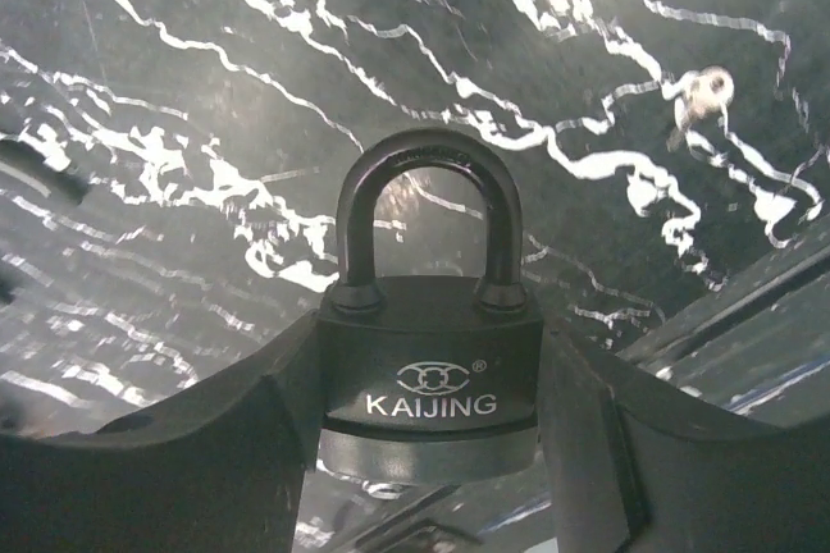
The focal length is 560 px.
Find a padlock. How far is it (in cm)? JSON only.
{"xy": [431, 338], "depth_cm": 12.4}
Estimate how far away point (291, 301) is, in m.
0.320
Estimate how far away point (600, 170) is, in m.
0.250
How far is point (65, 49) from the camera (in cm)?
22.5
